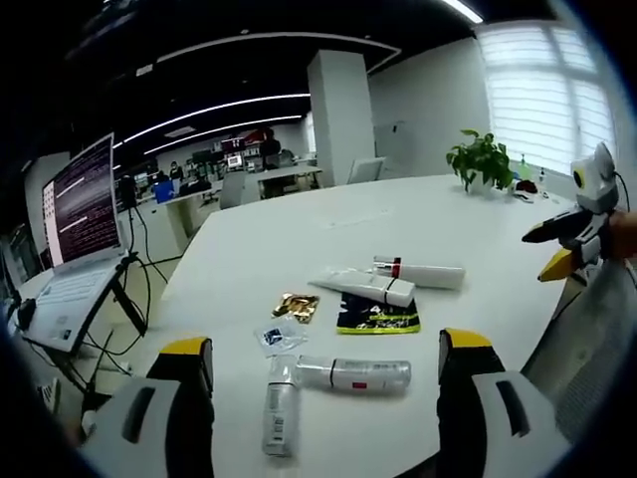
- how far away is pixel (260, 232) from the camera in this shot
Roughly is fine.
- 66 centimetres
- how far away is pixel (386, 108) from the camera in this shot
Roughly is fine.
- 313 centimetres
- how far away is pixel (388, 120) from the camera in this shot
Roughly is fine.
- 320 centimetres
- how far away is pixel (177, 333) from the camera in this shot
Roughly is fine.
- 27 centimetres
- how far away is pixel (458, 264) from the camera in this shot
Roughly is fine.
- 38 centimetres
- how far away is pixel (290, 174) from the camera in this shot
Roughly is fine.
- 249 centimetres
